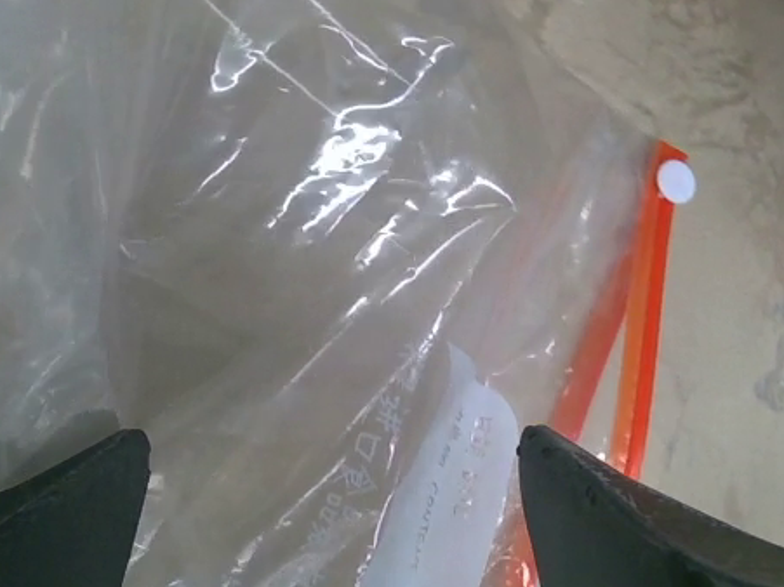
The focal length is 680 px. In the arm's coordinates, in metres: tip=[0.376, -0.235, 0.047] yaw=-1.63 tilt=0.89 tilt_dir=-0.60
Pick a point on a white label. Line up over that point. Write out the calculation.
White label: pixel (412, 567)
Spot straight below the gripper: (269, 414)
Offset right in the picture ≈ 0.049 m
Offset up in the picture ≈ -0.054 m
Picture right, in the arm's axes = (cos(yaw), sin(yaw)) = (cos(-1.63), sin(-1.63)) = (-0.059, -0.998)
Picture up, in the arm's axes = (-sin(yaw), cos(yaw)) = (0.998, -0.059)
Move = offset right * picture right + offset up * picture up = 0.049 * (-0.059, -0.998) + (-0.054) * (0.998, -0.059) = (-0.057, -0.046) m
New position = tip + move = (0.376, -0.235) + (-0.057, -0.046) = (0.319, -0.281) m
Distance to move = sqrt((-0.057)^2 + (-0.046)^2) = 0.073 m
Lined up to begin with (within 0.02 m)? 0.073 >= 0.02, so no
